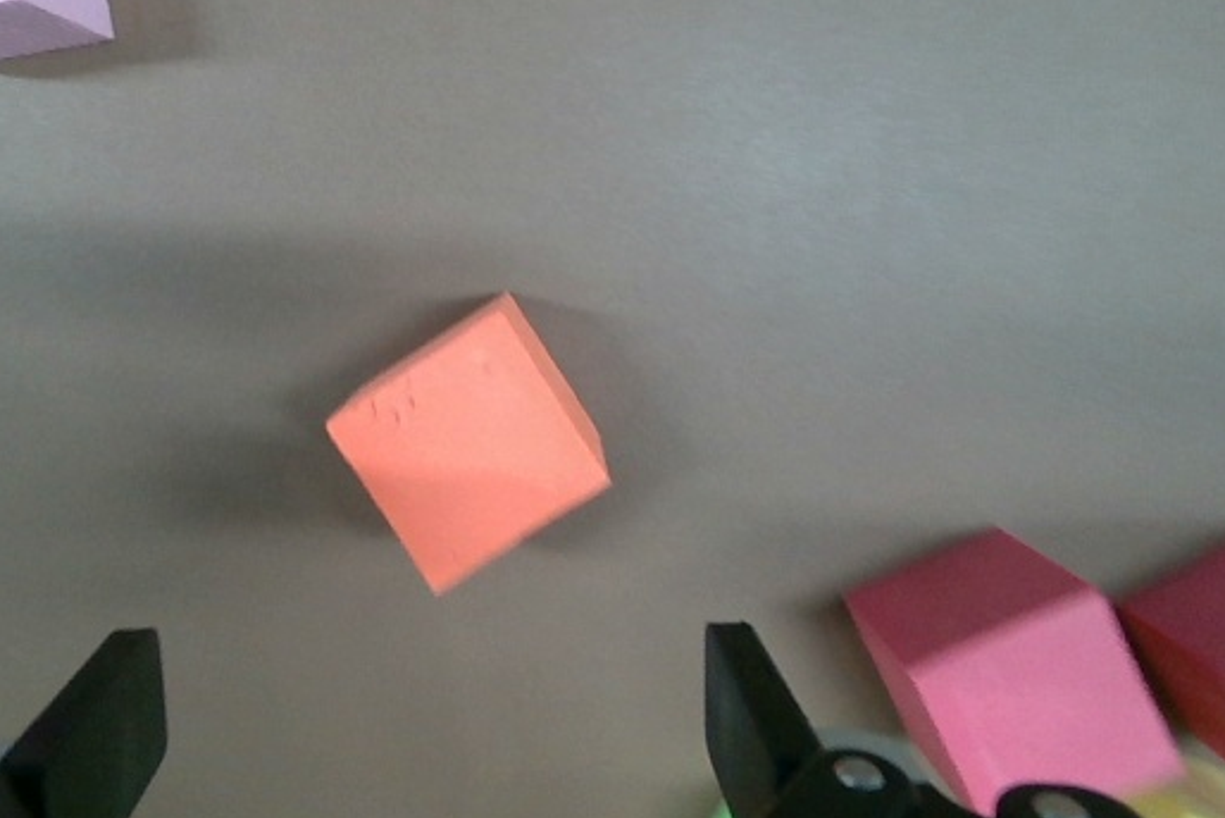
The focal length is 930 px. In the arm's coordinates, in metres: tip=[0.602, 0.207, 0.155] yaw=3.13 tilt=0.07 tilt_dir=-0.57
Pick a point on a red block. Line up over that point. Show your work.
Red block: pixel (1188, 621)
Going straight down, the gripper lands at: (476, 483)
Gap right in the image ≈ 0.229 m
Gap up in the image ≈ -0.057 m
Image right, in the arm's axes = (cos(yaw), sin(yaw)) = (cos(3.13), sin(3.13)) = (-1.000, 0.012)
Image up, in the arm's axes = (-sin(yaw), cos(yaw)) = (-0.012, -1.000)
Move = gap right × image right + gap up × image up = 0.229 × (-1.000, 0.012) + (-0.057) × (-0.012, -1.000) = (-0.228, 0.060) m
Target = tip + move = (0.602, 0.207) + (-0.228, 0.060) = (0.374, 0.267) m
Distance to move = √((-0.228)² + 0.060²) = 0.236 m
Lined up before the move (within 0.02 m)? 0.236 ≥ 0.02, so no
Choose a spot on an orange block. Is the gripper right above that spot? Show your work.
Orange block: pixel (473, 442)
Going straight down, the gripper lands at: (476, 483)
Gap right in the image ≈ 0.000 m
Gap up in the image ≈ 0.012 m
Image right, in the arm's axes = (cos(yaw), sin(yaw)) = (cos(3.13), sin(3.13)) = (-1.000, 0.012)
Image up, in the arm's axes = (-sin(yaw), cos(yaw)) = (-0.012, -1.000)
Move = gap right × image right + gap up × image up = 0.000 × (-1.000, 0.012) + 0.012 × (-0.012, -1.000) = (0.000, -0.012) m
Target = tip + move = (0.602, 0.207) + (0.000, -0.012) = (0.602, 0.195) m
Distance to move = √(0.000² + (-0.012)²) = 0.012 m
Lined up (within 0.02 m)? 0.012 < 0.02, so yes
